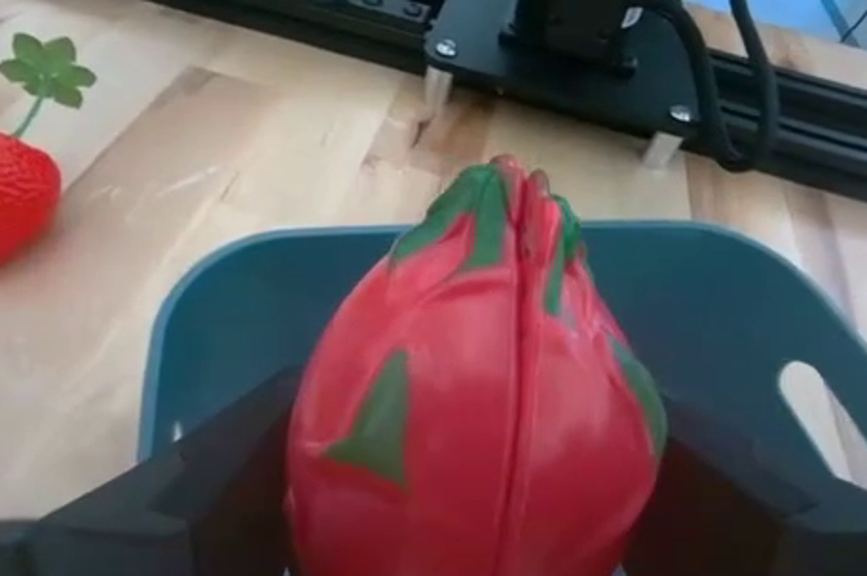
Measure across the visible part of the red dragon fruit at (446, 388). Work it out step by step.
True size ≈ 4.5 cm
Edge pixels: (298, 388), (655, 388)
Size in the image = 655 - 298 = 357 px
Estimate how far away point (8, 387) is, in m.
0.166
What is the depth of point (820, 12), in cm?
256.7
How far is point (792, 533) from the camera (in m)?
0.058
